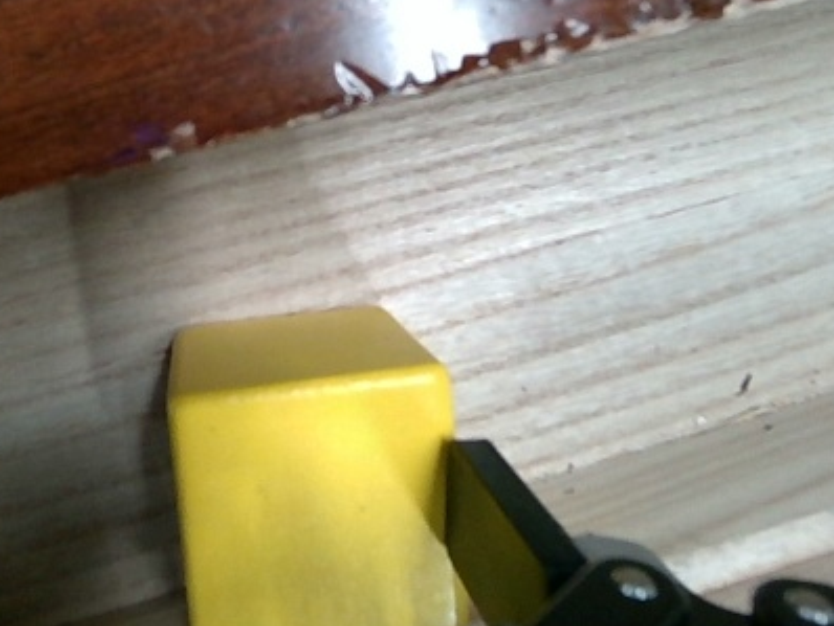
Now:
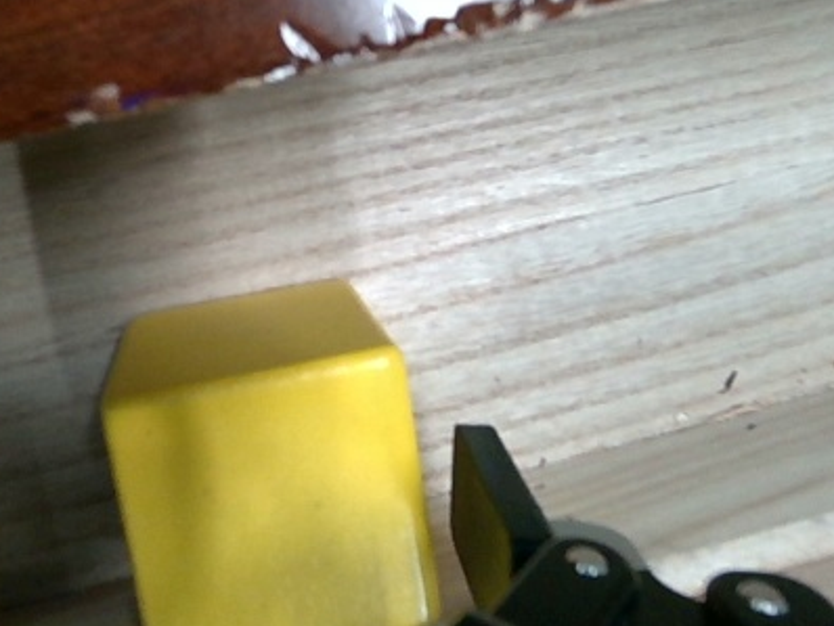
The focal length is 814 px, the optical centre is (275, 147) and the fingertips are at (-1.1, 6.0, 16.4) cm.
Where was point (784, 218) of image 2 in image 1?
[789, 227]
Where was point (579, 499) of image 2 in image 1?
[608, 501]
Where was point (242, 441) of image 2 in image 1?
[296, 444]
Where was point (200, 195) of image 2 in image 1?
[237, 222]
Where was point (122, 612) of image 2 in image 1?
[170, 624]
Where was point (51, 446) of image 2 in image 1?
[103, 466]
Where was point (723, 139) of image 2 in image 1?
[728, 153]
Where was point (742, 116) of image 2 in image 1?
[744, 131]
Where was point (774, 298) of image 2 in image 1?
[783, 303]
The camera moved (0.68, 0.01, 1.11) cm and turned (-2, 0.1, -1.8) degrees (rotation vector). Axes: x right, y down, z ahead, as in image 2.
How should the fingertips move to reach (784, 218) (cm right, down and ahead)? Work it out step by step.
Same point in image 1: (789, 227)
Lens distortion: small
Corrected for the turn = (789, 227) rotated by (2, -0.1, 1.8) degrees = (783, 214)
Shift in y = 214 − 218 = -4 px, too small to triangulate
Depth by eye ≈ 18.8 cm
Right of the camera ≈ 11.9 cm
Down from the camera ≈ 1.7 cm
From the fingertips = (right, down, depth) − fingertips = (11.9, 1.7, 18.8) − (-1.1, 6.0, 16.4) = (13.0, -4.3, 2.4) cm
Would closing now pinch that exact spot? no
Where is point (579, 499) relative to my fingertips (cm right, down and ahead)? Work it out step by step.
Same point in image 1: (608, 501)
Lens distortion: small
Corrected for the turn = (608, 501) rotated by (2, -0.1, 1.8) degrees = (591, 478)
Shift in y = 478 − 499 = -21 px
Pixels from centre = 478 − 147 = 331 px
Depth = (focal length × move down − pixels from centre × move ahead) / shift = (814 × 0.01 − 331 × 1.11) / (-21) = (8.14 − 367.41) / (-21) = -359.27 / (-21) = 17.1 cm
Right of the camera = (x − centre x) × depth / focal length = (579 − 275) × 17.1 / 814 = 6.4 cm
Down from the camera = (y − centre y) × depth / focal length = (499 − 147) × 17.1 / 814 = 7.4 cm
From the fingertips = (right, down, depth) − fingertips = (6.4, 7.4, 17.1) − (-1.1, 6.0, 16.4) = (7.5, 1.4, 0.7) cm
Would closing now pinch that exact spot? no
